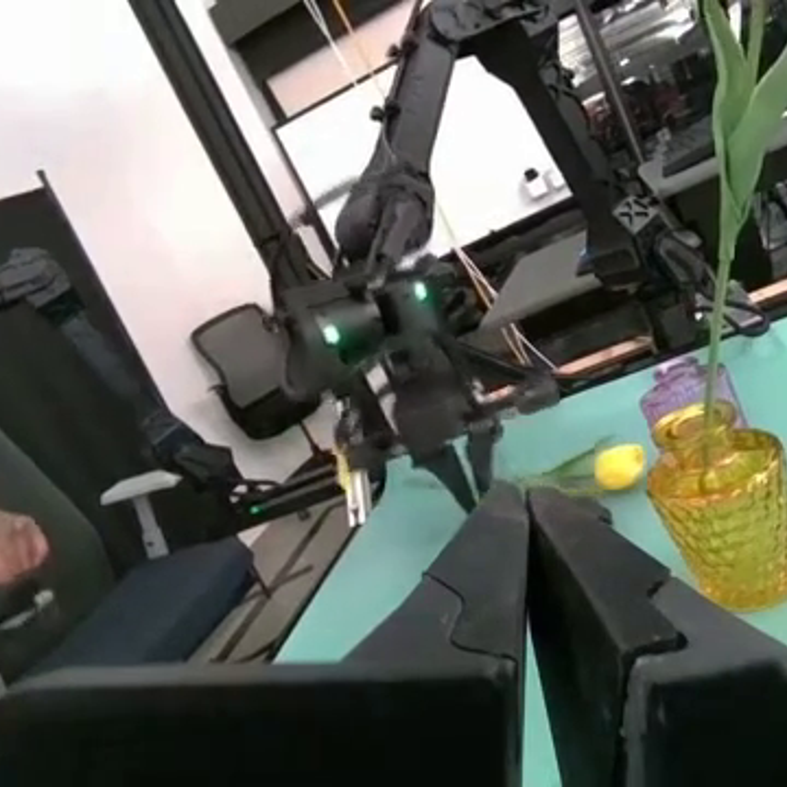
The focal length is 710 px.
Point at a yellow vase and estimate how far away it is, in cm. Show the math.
Position in the image: (720, 477)
Endpoints: (700, 406), (749, 608)
Size in pixels = sqrt((749 - 700)^2 + (608 - 406)^2) = 208 px
True size: about 11.0 cm
Depth = focal length * true size / size in pixels = 710 * 11.0 / 208 = 37.5 cm
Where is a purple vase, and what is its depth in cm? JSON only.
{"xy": [680, 374], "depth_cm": 51.2}
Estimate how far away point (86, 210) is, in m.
3.199
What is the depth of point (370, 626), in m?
0.541
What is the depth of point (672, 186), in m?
1.060
